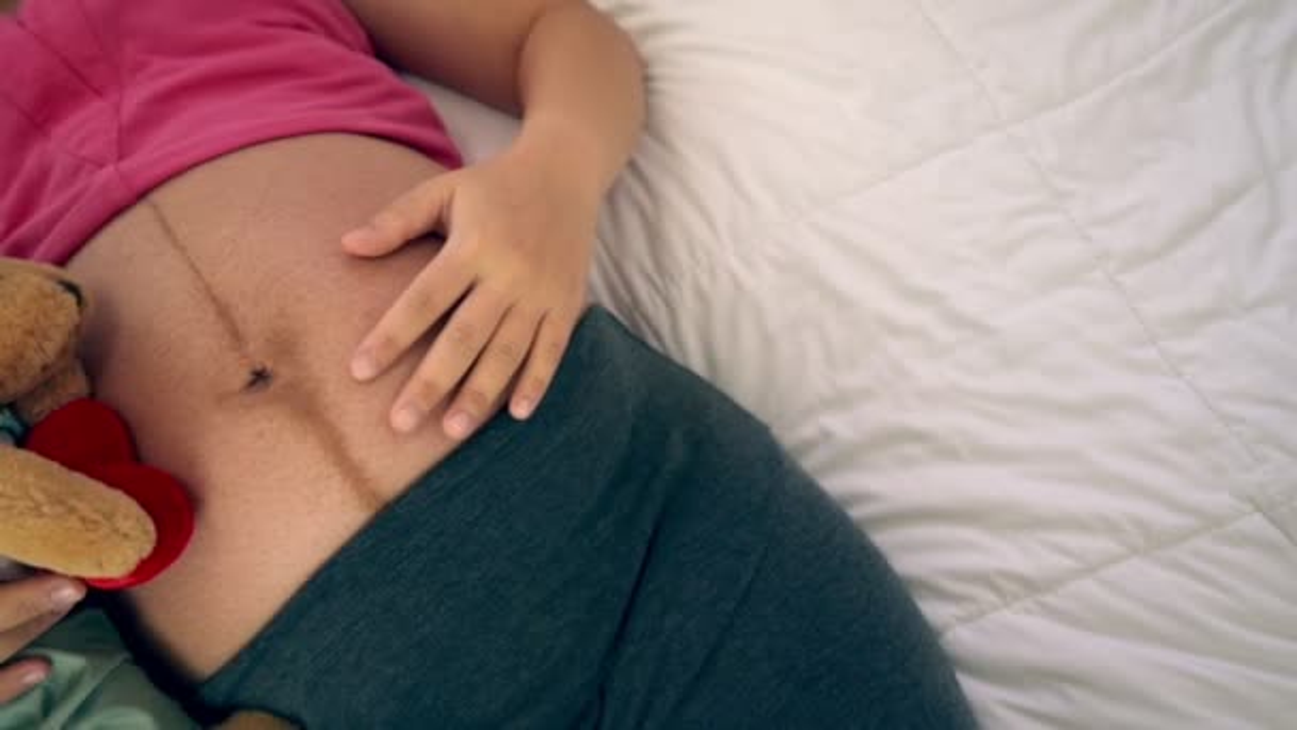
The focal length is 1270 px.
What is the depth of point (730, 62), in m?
0.903
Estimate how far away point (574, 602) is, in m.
0.707
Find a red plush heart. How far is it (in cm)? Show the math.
Location: (122, 472)
Edge pixels: (60, 408), (178, 556)
Apparent size = √((178 − 60)² + (556 − 408)²) = 189 px
Real size ≈ 10.0 cm
Distance = focal length × real size / apparent size = 1270 × 10.0 / 189 = 67.2 cm
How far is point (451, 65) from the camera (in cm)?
93.5
